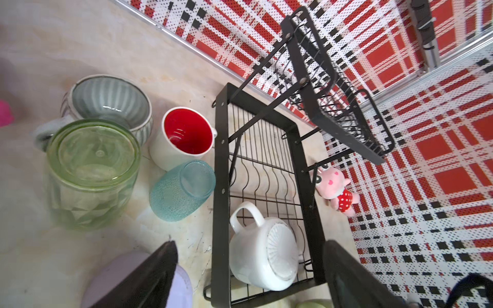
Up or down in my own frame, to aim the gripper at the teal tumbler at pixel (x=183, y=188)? Down.
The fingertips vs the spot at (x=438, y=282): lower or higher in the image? Higher.
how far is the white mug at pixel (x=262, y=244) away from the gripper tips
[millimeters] Around 165 millimeters.
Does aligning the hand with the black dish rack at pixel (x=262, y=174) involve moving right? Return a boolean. True
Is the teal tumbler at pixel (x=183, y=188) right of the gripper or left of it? Left.
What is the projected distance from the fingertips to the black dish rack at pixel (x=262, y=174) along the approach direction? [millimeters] Around 309 millimeters.
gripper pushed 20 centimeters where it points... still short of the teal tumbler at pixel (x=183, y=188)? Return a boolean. False
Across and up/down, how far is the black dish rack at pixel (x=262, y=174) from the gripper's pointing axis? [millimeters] 35 millimeters to the right, 160 millimeters down.
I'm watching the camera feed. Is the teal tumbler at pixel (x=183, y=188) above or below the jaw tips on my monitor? Above.
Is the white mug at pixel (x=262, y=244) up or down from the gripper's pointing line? Down.
